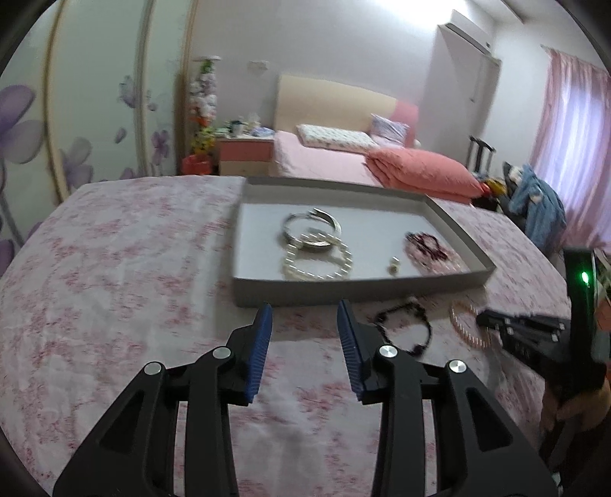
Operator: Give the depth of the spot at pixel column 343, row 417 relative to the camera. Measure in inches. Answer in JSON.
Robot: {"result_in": 5.2}
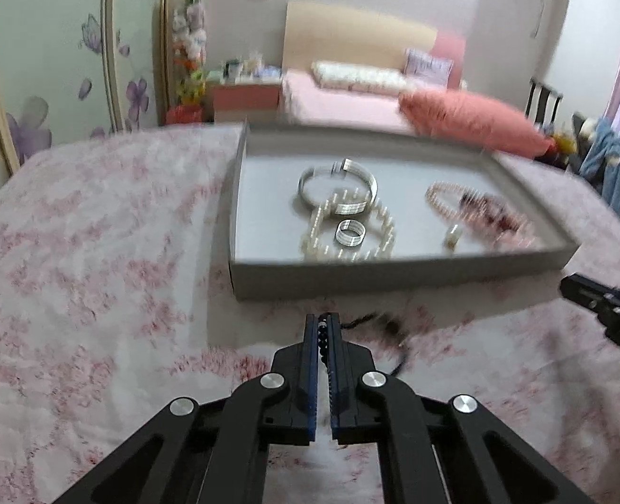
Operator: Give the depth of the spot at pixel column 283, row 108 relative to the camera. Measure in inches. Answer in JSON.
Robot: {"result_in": 63.5}
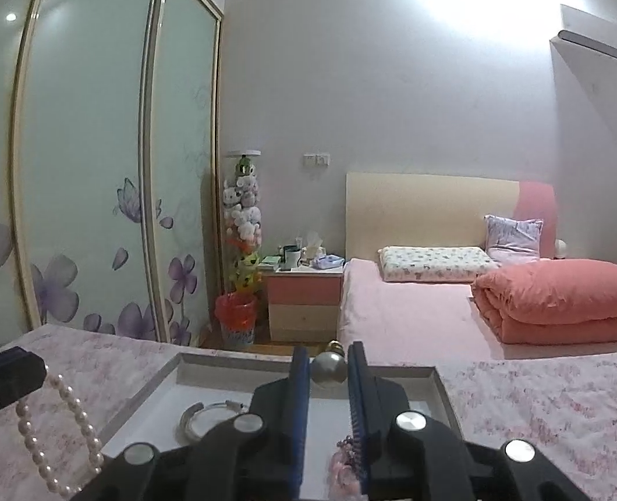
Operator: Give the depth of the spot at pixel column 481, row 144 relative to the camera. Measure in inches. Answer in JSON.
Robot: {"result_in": 85.2}
